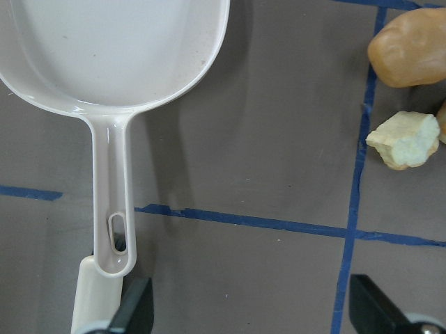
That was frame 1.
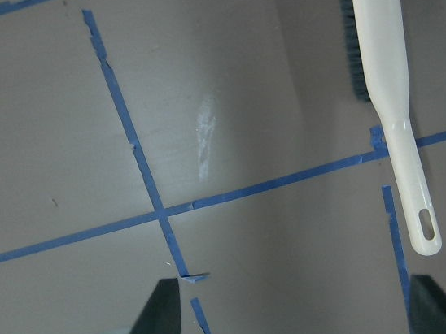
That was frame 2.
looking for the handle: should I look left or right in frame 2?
right

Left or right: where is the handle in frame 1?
left

